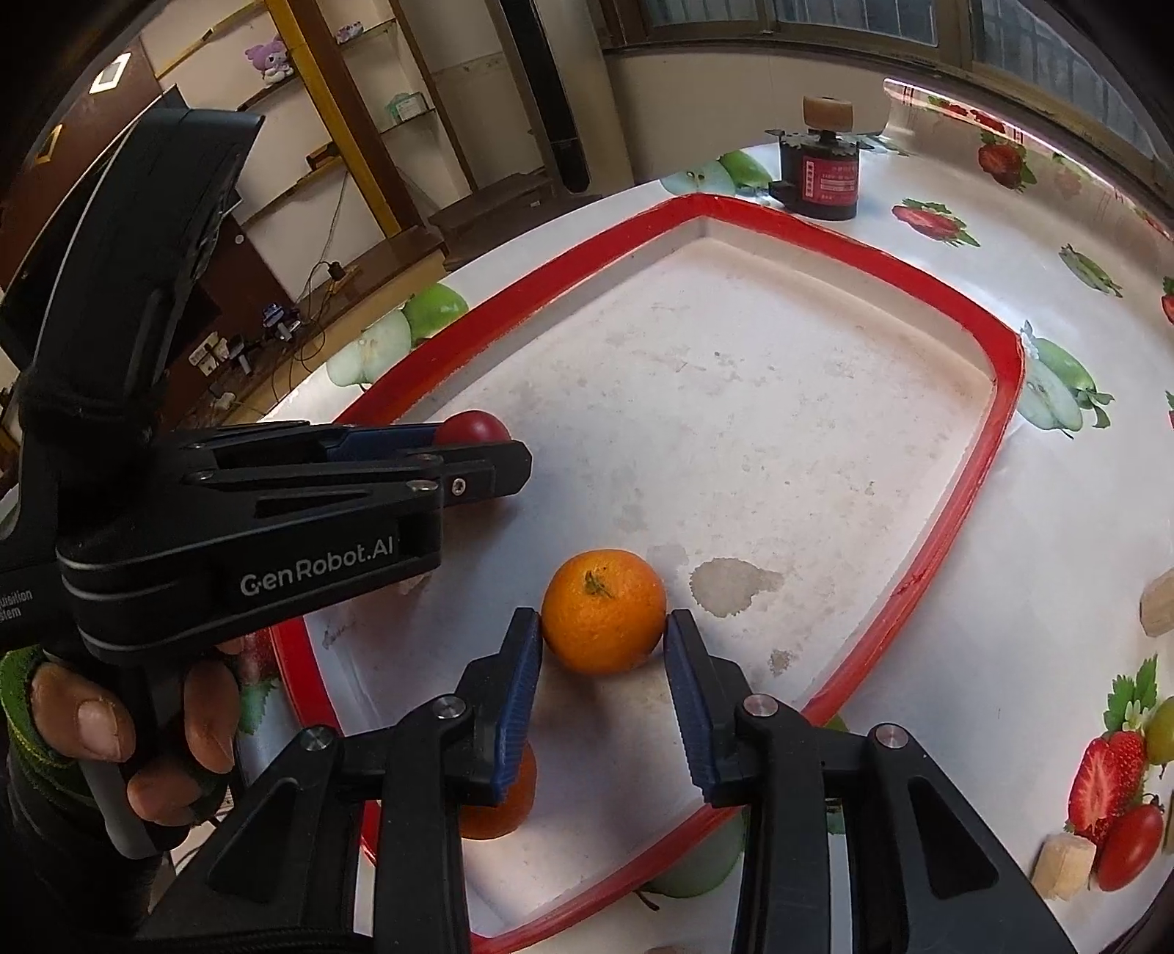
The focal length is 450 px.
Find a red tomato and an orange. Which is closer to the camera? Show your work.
Red tomato: at (470, 425), depth ≈ 15.6 cm
Orange: at (605, 601), depth ≈ 11.1 cm
Depths: 11.1 < 15.6
Closer to the camera: orange
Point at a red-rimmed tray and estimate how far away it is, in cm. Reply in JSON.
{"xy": [858, 323], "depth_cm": 17.7}
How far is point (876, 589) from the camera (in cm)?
12.1
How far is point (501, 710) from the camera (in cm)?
7.9
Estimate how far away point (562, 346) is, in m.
0.208
